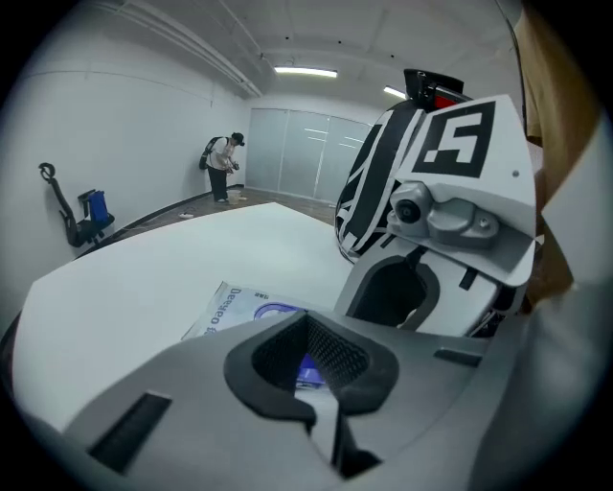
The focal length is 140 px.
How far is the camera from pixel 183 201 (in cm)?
226.4

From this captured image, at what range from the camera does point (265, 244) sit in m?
0.337

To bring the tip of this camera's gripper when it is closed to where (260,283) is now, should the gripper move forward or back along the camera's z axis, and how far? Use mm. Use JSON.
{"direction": "forward", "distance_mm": 122}

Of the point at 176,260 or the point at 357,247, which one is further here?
the point at 357,247

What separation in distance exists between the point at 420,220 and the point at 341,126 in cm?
431.8

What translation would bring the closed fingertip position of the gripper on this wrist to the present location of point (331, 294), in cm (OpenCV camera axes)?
(3.8, 3.6, 13.0)

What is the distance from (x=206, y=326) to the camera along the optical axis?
144 millimetres

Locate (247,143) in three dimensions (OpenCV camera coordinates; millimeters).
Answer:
(-1636, -2846, 3476)

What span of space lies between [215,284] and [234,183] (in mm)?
4282

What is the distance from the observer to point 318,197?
397.4 cm

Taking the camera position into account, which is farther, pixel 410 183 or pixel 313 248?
pixel 313 248

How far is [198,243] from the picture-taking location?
0.938 feet

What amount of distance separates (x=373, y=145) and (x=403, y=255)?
0.848 feet

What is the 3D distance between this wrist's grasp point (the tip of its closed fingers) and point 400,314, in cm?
8.8

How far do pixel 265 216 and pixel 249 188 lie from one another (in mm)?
4217

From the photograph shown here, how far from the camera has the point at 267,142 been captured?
3.432 m

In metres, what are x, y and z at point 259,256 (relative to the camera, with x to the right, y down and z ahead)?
(-0.096, 0.028, 0.292)

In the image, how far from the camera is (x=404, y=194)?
3.19 inches

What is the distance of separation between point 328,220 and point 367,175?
2.716 meters

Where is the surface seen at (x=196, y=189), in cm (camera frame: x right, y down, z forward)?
(-228.0, -113.5, 252.4)

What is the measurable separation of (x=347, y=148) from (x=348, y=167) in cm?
50.8

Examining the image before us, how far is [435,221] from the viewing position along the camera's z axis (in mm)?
71

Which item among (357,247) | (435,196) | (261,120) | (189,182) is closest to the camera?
(435,196)

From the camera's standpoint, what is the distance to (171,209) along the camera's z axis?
2039mm

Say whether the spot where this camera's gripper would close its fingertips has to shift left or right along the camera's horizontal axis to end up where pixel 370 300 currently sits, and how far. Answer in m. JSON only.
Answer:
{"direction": "right", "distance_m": 0.047}

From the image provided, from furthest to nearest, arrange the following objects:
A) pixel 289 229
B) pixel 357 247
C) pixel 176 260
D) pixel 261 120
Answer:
1. pixel 261 120
2. pixel 289 229
3. pixel 357 247
4. pixel 176 260

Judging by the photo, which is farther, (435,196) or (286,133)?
(286,133)
